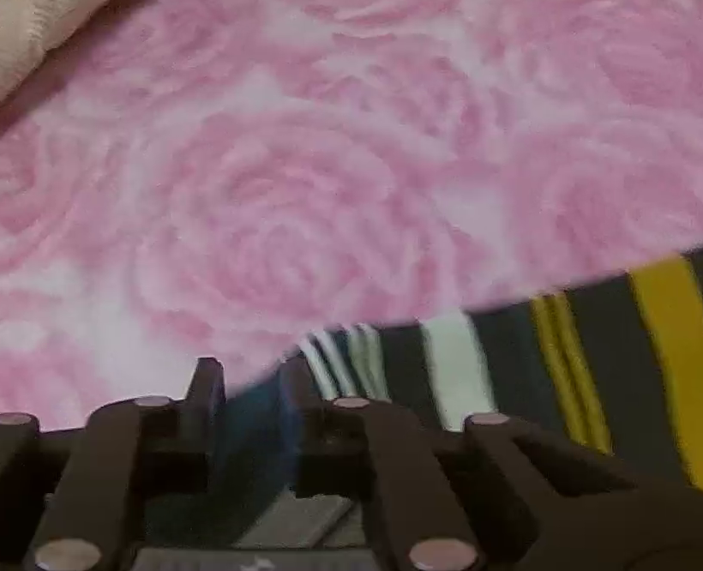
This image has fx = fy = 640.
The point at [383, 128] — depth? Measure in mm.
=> 245mm.
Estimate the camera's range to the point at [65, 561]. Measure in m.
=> 0.059m.
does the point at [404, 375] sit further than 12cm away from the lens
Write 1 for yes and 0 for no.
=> 1
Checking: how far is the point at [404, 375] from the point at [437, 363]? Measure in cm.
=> 1.2cm.
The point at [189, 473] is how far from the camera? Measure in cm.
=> 9.8cm.
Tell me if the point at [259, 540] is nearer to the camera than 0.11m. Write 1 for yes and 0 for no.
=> 0
